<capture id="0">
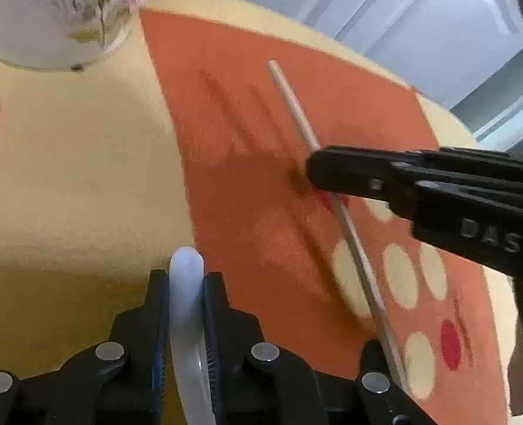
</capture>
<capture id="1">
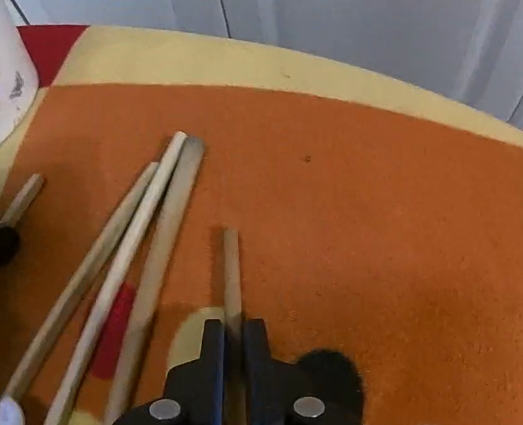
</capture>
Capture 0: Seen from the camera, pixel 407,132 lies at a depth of twenty-eight centimetres.
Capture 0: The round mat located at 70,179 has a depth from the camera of thirteen centimetres.
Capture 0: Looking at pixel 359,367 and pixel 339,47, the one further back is pixel 339,47.
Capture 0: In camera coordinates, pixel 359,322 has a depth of eighteen centimetres.
